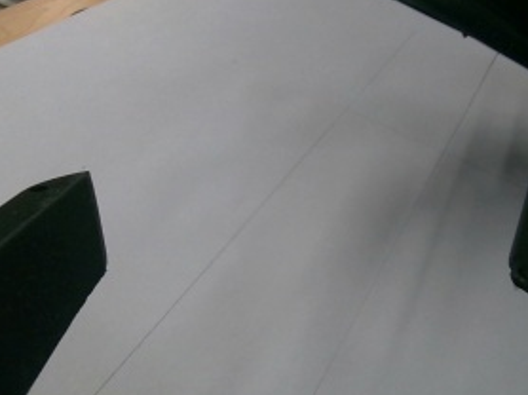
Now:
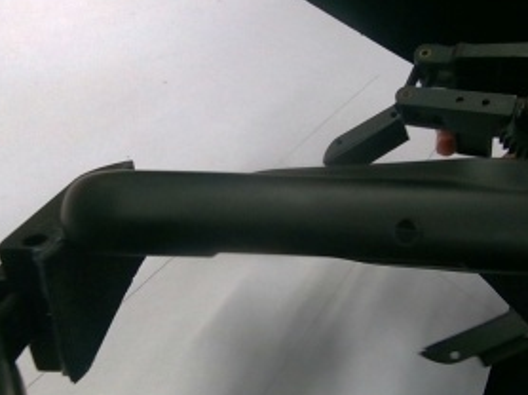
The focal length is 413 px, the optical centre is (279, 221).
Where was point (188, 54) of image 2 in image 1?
[247, 37]
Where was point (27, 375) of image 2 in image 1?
[187, 278]
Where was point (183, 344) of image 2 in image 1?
[301, 249]
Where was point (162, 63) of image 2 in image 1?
[228, 47]
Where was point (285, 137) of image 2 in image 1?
[346, 90]
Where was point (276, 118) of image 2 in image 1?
[334, 76]
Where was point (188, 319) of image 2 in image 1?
[301, 231]
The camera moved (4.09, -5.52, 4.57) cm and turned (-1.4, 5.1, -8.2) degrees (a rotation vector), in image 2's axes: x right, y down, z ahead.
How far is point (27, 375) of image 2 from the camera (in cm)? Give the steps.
Same point in image 1: (187, 278)
Lens distortion: small
Without the rotation = (187, 278) rotated by (1.4, -5.1, 8.2) degrees = (141, 252)
Disparity in y = 252 - 375 = -123 px
Pixels from centre = 252 - 221 = 31 px
Depth = (focal length · move down - pixels from centre · move ahead) / disparity = (413 · (-5.52) - 31 · 4.57) / (-123) = (-2279.76 - 141.67) / (-123) = -2421.43 / (-123) = 19.7 cm
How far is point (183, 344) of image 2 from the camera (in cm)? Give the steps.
Same point in image 1: (301, 249)
Lens distortion: small
Without the rotation = (301, 249) rotated by (1.4, -5.1, 8.2) degrees = (261, 239)
Disparity in y = 239 - 344 = -105 px
Pixels from centre = 239 - 221 = 18 px
Depth = (focal length · move down - pixels from centre · move ahead) / disparity = (413 · (-5.52) - 18 · 4.57) / (-105) = (-2279.76 - 82.26) / (-105) = -2362.02 / (-105) = 22.5 cm
